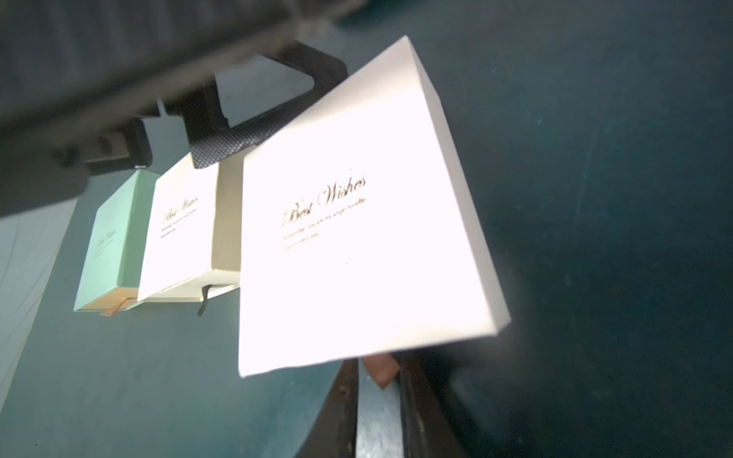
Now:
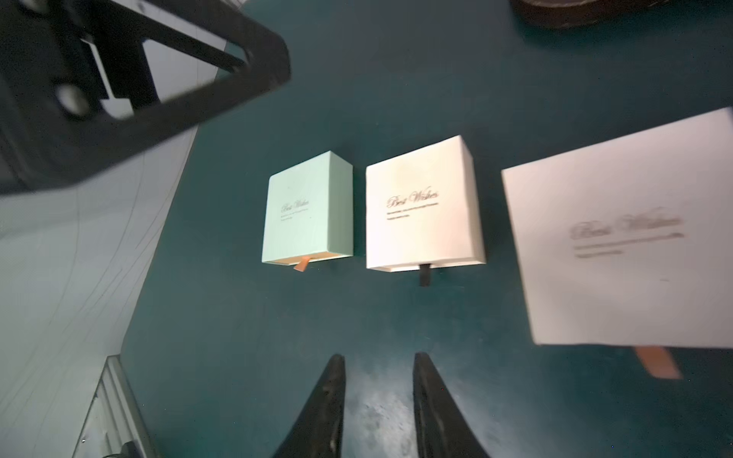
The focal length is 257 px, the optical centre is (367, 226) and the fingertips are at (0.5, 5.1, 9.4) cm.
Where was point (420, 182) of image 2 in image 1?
[189, 188]
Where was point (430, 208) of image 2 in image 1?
[190, 217]
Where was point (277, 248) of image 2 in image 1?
[87, 291]
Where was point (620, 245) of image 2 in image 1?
[317, 225]
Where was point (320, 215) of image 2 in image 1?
[119, 245]
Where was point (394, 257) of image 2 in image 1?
[161, 282]
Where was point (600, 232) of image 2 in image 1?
[304, 213]
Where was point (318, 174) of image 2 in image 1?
[126, 197]
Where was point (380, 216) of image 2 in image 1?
[156, 235]
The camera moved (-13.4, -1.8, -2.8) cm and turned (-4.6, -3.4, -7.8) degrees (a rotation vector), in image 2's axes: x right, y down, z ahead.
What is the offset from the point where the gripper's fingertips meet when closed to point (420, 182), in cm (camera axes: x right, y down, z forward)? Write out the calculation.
Match in image 1: (189, 188)
Lens distortion: small
With the camera's turn undone = (189, 188) rotated by (4.6, 3.4, 7.8) degrees = (216, 146)
Parallax in x = 216 - 420 = -204 px
Pixels from centre = 216 - 367 = -151 px
Depth = (focal length * move right - pixels from centre * move ahead) / parallax = (257 * (-13.4) - (-151) * (-2.8)) / (-204) = (-3443.8 - 422.8) / (-204) = -3866.6 / (-204) = 19.0 cm
Right of the camera ≈ 3.9 cm
Down from the camera ≈ -3.0 cm
Offset = (right, down, depth) - fingertips = (3.9, -3.0, 19.0) - (0.5, 5.1, 9.4) = (3.4, -8.1, 9.6) cm
Would the fingertips close on that exact spot? no
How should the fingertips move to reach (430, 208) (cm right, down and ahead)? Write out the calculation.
Match in image 1: (190, 217)
Lens distortion: small
With the camera's turn undone = (190, 217) rotated by (4.6, 3.4, 7.8) degrees = (214, 175)
Parallax in x = 214 - 430 = -216 px
Pixels from centre = 214 - 367 = -153 px
Depth = (focal length * move right - pixels from centre * move ahead) / parallax = (257 * (-13.4) - (-153) * (-2.8)) / (-216) = (-3443.8 - 428.4) / (-216) = -3872.2 / (-216) = 17.9 cm
Right of the camera = (x - centre x) * depth / focal length = (430 - 367) * 17.9 / 257 = 4.4 cm
Down from the camera = (y - centre y) * depth / focal length = (208 - 226) * 17.9 / 257 = -1.3 cm
Offset = (right, down, depth) - fingertips = (4.4, -1.3, 17.9) - (0.5, 5.1, 9.4) = (3.9, -6.4, 8.5) cm
Would the fingertips close on that exact spot? no
